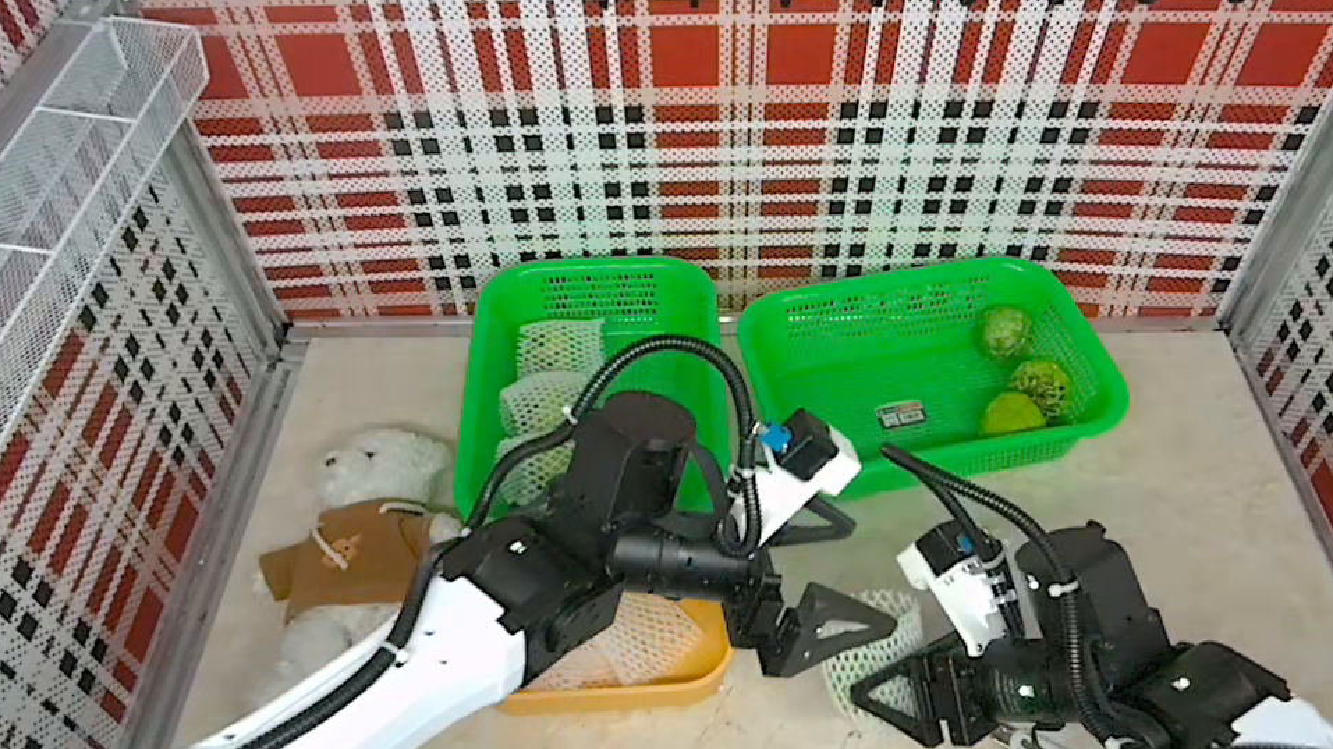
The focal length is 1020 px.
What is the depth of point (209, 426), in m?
1.147
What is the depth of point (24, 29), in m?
0.847
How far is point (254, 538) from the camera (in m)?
1.047
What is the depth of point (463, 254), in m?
1.211
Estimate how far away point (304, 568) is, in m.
0.950
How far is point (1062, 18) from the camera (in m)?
0.988
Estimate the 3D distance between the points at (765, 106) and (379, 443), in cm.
52.8
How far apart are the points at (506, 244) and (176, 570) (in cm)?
50.4
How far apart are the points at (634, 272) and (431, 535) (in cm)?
40.9
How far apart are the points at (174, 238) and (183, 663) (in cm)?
44.4
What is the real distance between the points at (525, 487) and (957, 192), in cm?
73.4
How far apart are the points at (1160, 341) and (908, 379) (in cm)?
35.6
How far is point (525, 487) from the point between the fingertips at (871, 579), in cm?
24.2
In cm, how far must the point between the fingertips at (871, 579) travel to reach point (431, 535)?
43.9
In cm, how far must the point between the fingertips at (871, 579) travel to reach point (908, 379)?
48.2
